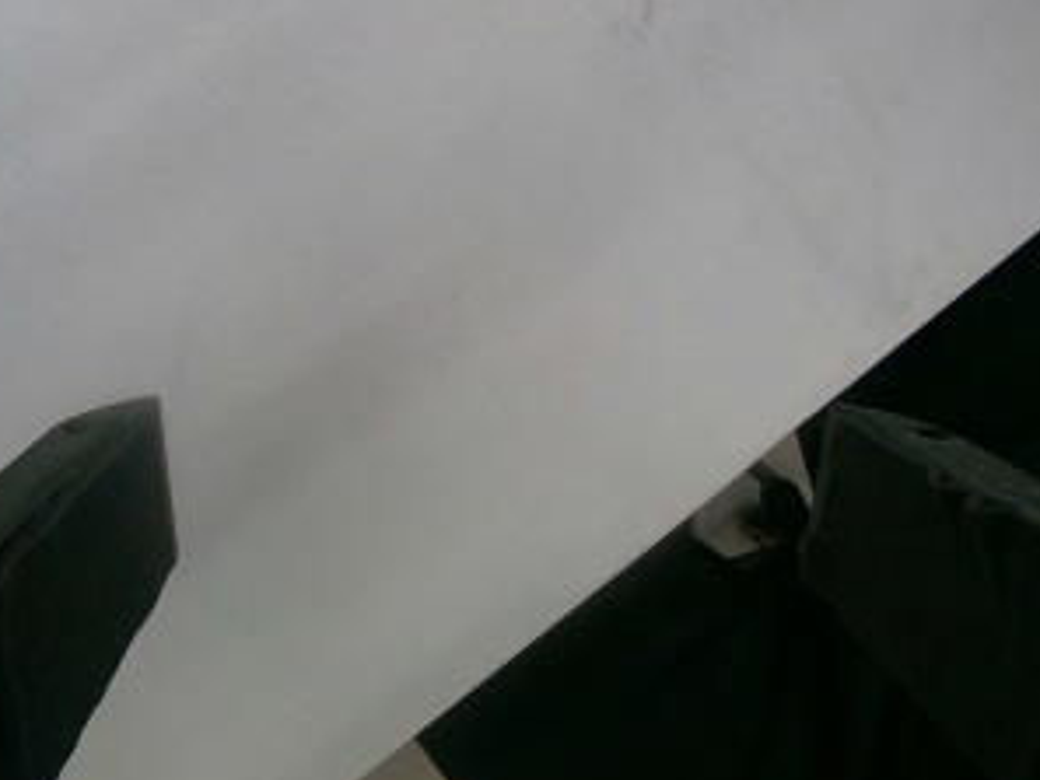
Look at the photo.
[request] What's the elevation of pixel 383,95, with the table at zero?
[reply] Its height is 0.0 centimetres.
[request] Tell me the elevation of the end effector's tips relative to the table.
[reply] The drop is 8.4 centimetres.
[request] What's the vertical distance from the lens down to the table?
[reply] The camera is at 19.3 centimetres.
